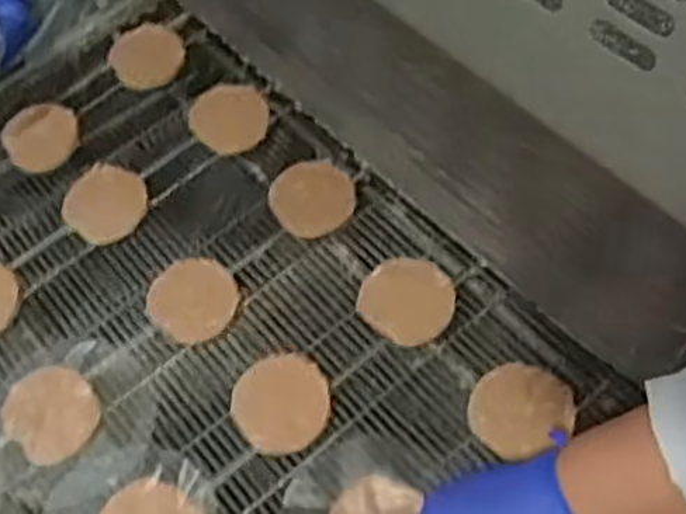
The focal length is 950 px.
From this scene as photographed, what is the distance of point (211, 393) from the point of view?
2.235 feet

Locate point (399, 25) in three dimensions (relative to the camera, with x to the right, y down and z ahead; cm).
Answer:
(3.4, -13.7, 56.1)

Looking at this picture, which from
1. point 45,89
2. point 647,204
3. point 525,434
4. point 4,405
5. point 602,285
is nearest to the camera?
point 647,204

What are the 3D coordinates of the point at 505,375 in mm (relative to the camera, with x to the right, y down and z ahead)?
(110, 81, 637)

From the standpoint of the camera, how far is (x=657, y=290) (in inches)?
19.87

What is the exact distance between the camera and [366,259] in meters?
0.724

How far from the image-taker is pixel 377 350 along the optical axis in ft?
2.223

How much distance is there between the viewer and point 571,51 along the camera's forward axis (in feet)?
1.551

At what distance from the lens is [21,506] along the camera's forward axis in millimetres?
658

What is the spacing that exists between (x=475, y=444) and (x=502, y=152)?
203 millimetres

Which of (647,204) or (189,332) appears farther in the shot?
(189,332)

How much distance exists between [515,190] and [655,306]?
0.356ft

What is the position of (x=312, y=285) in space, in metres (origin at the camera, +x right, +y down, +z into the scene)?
(-0.023, 0.022, 0.723)

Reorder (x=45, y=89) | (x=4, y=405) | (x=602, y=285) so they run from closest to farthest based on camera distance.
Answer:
(x=602, y=285) < (x=4, y=405) < (x=45, y=89)

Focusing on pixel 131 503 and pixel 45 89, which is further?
pixel 45 89

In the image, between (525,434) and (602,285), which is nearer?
(602,285)

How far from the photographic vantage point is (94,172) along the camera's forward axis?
783 millimetres

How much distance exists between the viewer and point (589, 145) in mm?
484

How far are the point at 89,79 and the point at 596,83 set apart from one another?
1.769ft

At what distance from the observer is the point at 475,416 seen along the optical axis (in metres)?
0.630

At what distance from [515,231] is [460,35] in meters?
0.133

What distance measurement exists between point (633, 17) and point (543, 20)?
0.052m

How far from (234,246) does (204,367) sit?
4.15 inches
